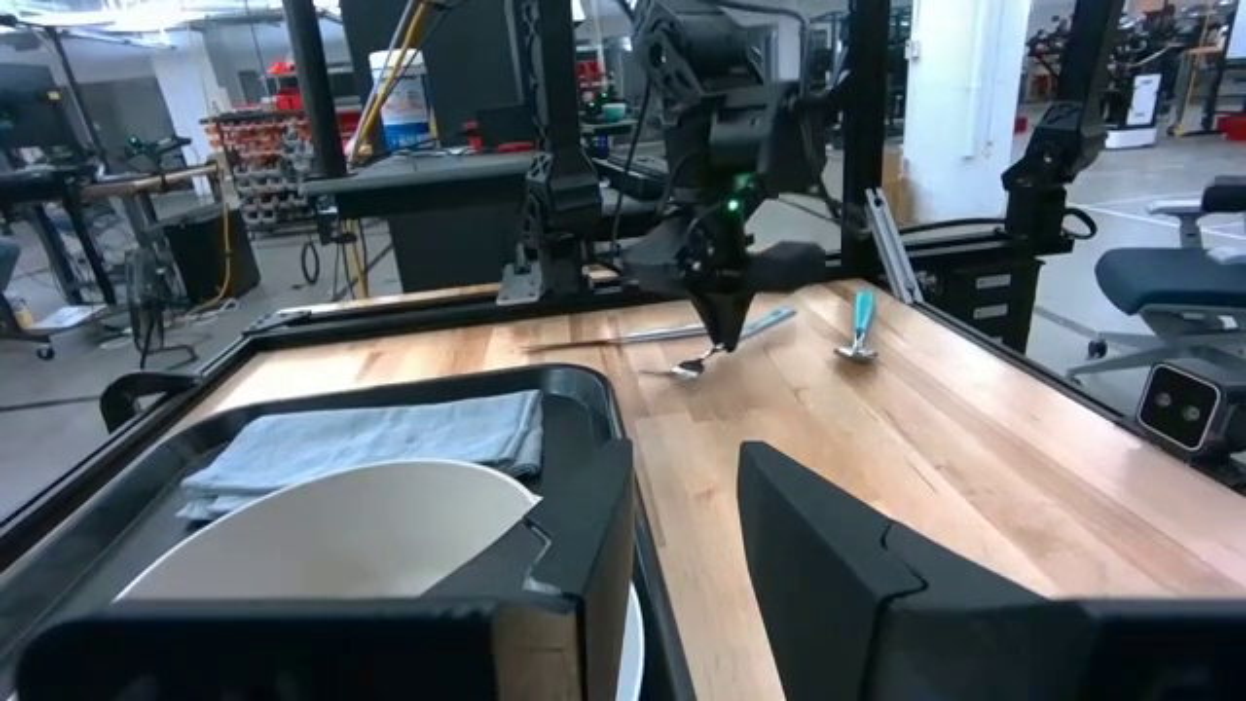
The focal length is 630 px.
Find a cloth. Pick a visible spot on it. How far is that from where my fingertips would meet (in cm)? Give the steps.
Where the fingertips would meet: at (687, 467), depth ≈ 11.0 cm
Cloth: at (300, 446), depth ≈ 47.5 cm
Ahead = object depth − fingertip depth = 47.5 − 11.0 = 36.5 cm
Right of the fingertips ≈ -25.8 cm
Down from the fingertips ≈ 4.9 cm
Straight-line distance = √(ahead² + right² + down²) = √(36.5² + (-25.8)² + 4.9²) = 45.0 cm
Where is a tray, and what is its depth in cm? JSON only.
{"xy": [123, 528], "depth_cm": 40.8}
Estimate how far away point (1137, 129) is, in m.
4.295
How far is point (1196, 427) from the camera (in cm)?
40.5
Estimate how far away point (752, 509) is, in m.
0.096
